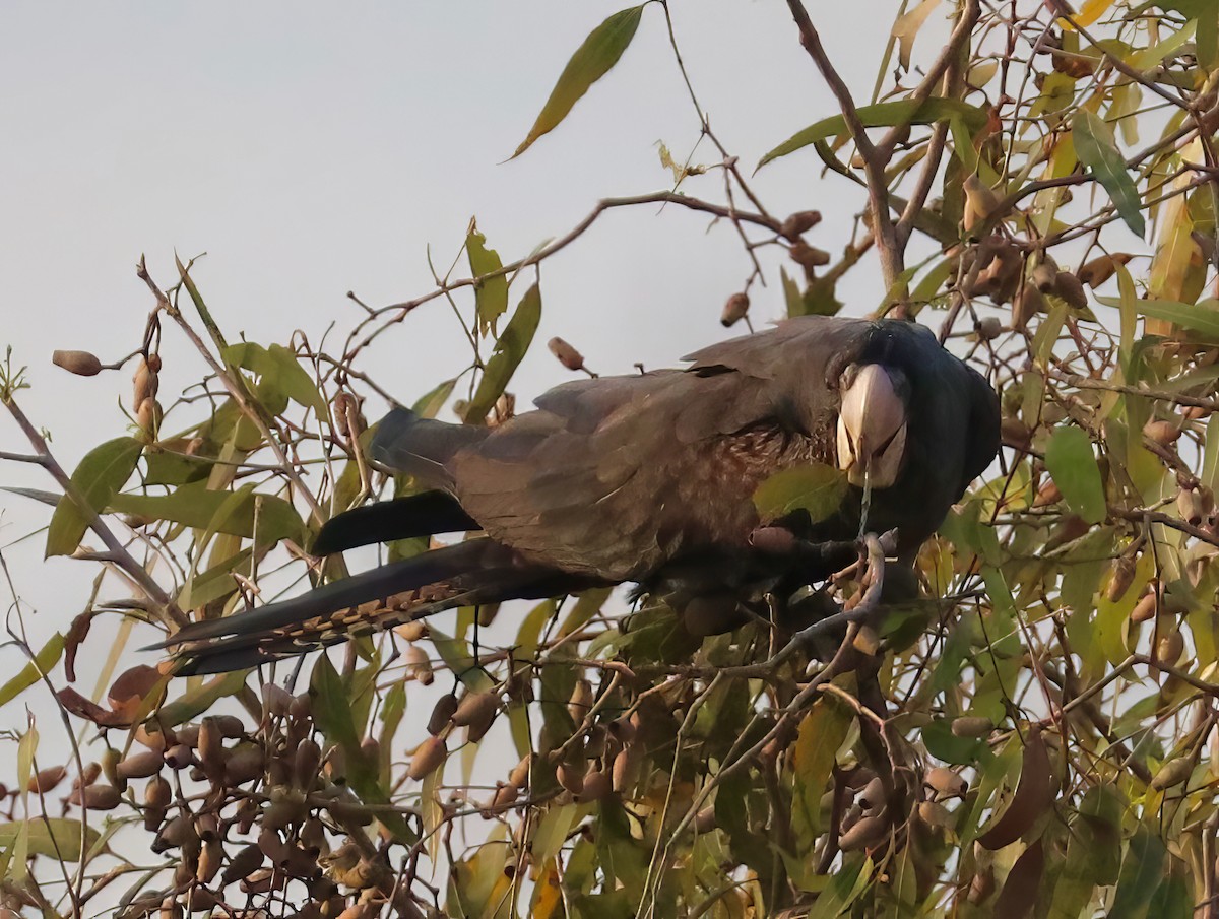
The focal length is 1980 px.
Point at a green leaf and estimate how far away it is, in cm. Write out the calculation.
Position in the image: (884, 121)
Edges: (760, 159), (981, 109)
Size in pixels = sqrt((981 - 760)^2 + (159 - 109)^2) = 227 px
True size: about 10.6 cm
Distance from the camera = focal length * true size / size in pixels = 1980 * 10.6 / 227 = 92.5 cm
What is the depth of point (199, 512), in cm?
94.9
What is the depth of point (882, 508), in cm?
92.4
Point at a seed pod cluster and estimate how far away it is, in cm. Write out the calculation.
Position in the image: (146, 394)
Edges: (146, 356), (148, 438)
Size in pixels = sqrt((148 - 146)^2 + (438 - 356)^2) = 82 px
True size: about 3.8 cm
Distance from the camera = focal length * true size / size in pixels = 1980 * 3.8 / 82 = 91.8 cm
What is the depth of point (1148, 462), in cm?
89.3
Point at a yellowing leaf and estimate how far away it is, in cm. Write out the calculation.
Position in the image: (584, 71)
Edges: (513, 158), (638, 6)
Size in pixels = sqrt((638 - 513)^2 + (158 - 6)^2) = 197 px
True size: about 8.9 cm
Distance from the camera = focal length * true size / size in pixels = 1980 * 8.9 / 197 = 89.5 cm
